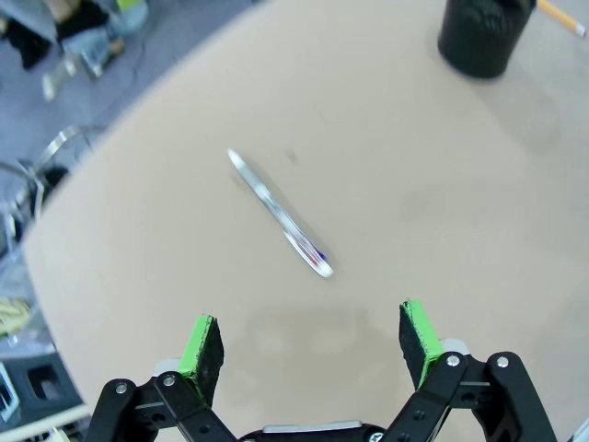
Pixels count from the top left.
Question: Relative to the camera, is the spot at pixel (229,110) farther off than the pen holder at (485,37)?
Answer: Yes.

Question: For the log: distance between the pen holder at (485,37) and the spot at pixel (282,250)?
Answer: About 26.0 cm.

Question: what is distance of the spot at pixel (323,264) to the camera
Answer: About 27.7 cm.

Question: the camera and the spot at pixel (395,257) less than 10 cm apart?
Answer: No.

